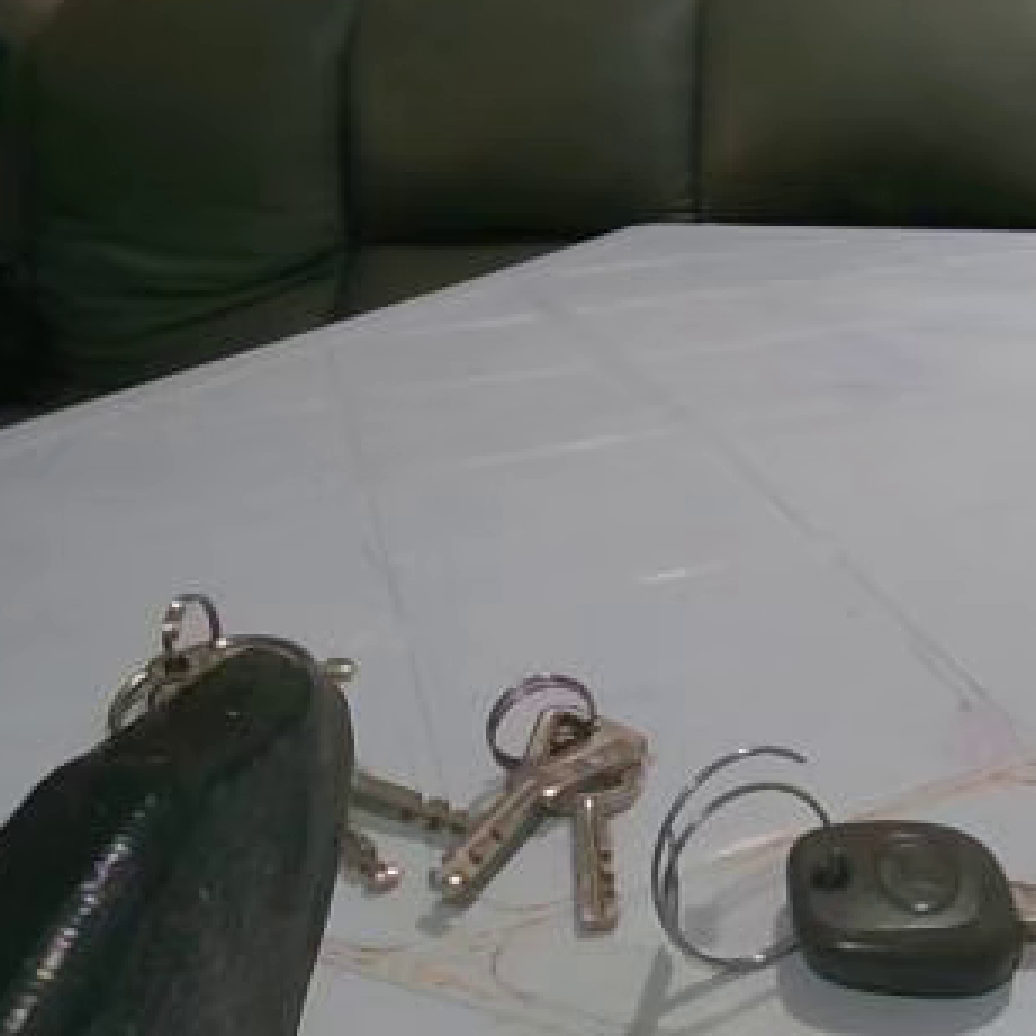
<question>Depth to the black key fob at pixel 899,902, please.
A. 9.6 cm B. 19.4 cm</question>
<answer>B</answer>
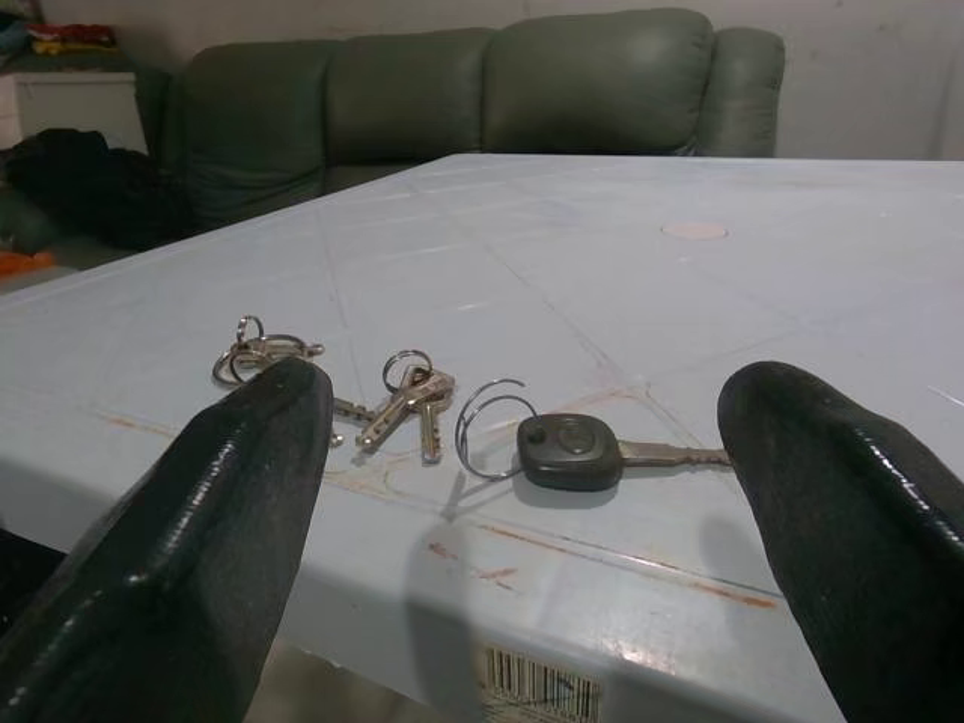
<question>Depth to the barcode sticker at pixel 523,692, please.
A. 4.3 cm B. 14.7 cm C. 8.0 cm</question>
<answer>B</answer>
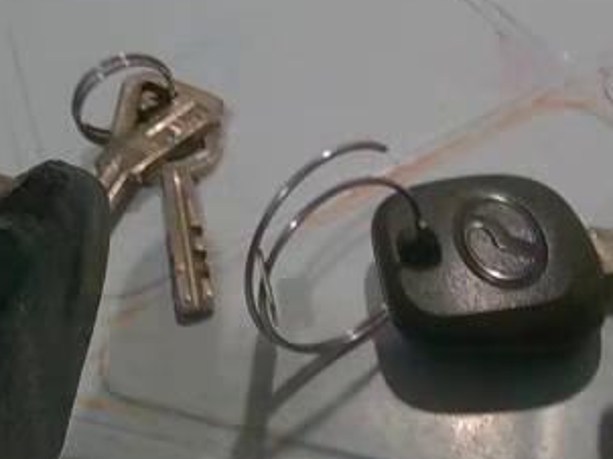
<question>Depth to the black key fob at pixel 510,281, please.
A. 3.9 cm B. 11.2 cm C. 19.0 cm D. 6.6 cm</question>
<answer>B</answer>
